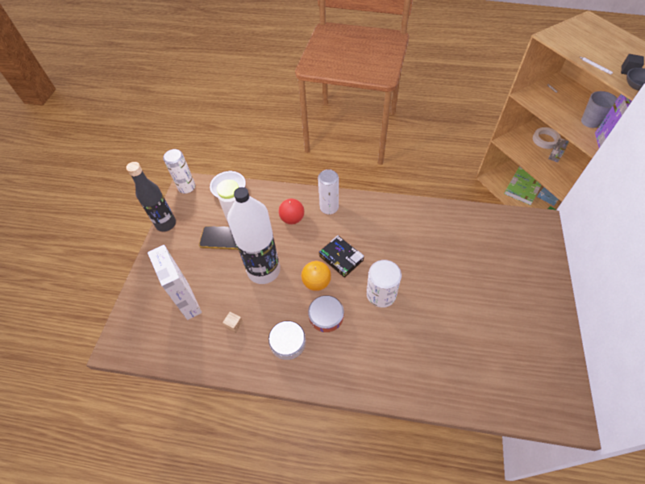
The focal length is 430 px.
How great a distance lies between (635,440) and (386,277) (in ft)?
1.765

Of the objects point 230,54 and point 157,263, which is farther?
point 230,54

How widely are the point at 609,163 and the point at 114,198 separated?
1.984 m

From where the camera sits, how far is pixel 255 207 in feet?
2.919

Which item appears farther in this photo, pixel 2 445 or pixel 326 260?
pixel 2 445

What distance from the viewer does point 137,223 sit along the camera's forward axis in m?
1.968

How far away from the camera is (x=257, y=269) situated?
1032 millimetres

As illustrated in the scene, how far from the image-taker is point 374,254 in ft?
3.711

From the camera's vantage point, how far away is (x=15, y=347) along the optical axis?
1657 millimetres

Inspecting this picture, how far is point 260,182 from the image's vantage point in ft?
4.210

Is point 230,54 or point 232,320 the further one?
point 230,54

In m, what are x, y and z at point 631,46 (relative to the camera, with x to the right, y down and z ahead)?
(1.015, -0.642, 1.398)

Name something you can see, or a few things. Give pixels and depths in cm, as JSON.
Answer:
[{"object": "can", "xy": [326, 313], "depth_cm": 100.5}, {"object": "bottle", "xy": [151, 199], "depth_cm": 108.3}]

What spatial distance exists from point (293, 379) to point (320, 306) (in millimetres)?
175

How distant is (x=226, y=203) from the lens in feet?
3.670

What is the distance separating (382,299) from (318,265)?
0.173 meters

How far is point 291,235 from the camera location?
117.4 cm

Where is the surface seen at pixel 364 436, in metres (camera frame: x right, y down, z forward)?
(0.143, 0.658, 1.440)
